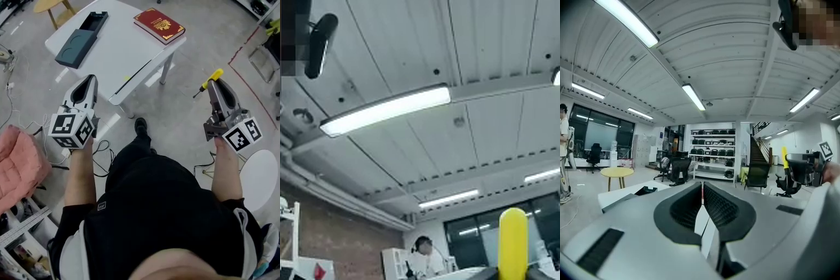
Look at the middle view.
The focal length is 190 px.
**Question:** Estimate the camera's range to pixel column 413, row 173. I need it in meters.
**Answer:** Around 3.701 m.

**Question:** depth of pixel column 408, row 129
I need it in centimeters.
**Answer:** Around 275.1 cm.

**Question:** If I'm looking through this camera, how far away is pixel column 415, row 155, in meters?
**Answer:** Around 3.243 m.

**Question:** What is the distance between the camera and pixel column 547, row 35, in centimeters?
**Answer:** Around 158.5 cm.

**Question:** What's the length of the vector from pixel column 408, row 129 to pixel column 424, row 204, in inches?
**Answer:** Around 74.5 in.

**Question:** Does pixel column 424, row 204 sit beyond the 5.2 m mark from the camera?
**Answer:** No.

